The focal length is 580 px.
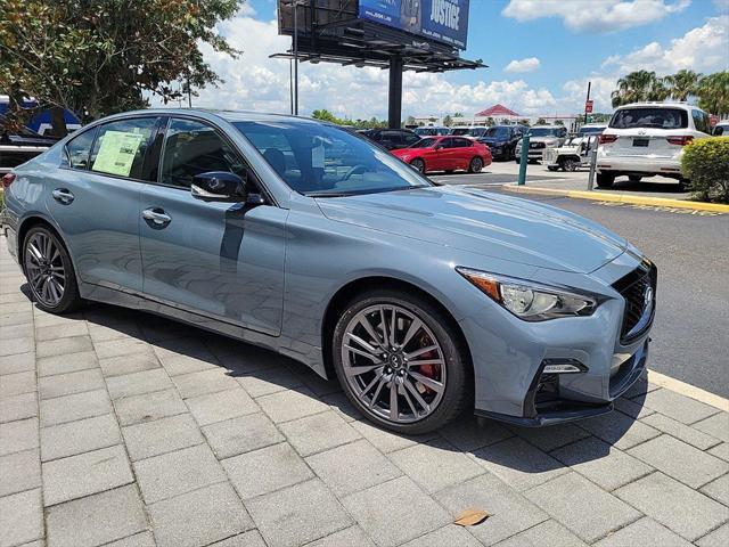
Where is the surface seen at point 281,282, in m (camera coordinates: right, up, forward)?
(-0.43, -0.04, 3.06)

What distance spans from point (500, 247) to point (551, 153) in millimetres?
21124

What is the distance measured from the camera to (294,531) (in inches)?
85.2

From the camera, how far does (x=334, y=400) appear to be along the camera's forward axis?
10.6 feet

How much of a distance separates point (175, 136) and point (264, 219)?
3.50 ft

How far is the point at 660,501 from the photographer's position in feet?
7.73

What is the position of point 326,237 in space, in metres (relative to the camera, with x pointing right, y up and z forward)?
(-0.19, 0.18, 2.92)

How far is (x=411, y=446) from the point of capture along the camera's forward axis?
109 inches

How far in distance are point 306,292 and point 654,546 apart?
1.83 meters

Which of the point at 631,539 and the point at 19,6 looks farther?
the point at 19,6

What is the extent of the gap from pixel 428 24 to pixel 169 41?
26361 millimetres

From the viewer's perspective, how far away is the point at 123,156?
13.1 feet

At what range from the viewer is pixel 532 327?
2428 millimetres

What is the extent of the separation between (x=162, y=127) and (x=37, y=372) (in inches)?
67.3

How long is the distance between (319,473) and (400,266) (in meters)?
0.97

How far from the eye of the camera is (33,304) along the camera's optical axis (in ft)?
15.9

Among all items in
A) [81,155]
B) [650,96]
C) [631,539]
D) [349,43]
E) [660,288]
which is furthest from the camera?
[650,96]

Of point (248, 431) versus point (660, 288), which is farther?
point (660, 288)

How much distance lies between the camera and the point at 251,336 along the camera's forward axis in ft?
10.8

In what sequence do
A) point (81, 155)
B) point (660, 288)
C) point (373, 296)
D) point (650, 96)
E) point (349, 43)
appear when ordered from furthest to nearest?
1. point (650, 96)
2. point (349, 43)
3. point (660, 288)
4. point (81, 155)
5. point (373, 296)

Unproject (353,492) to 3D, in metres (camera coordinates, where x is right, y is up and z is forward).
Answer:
(-0.04, -0.90, 2.40)

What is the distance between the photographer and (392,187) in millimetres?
3678

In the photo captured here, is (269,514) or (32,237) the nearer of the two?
(269,514)
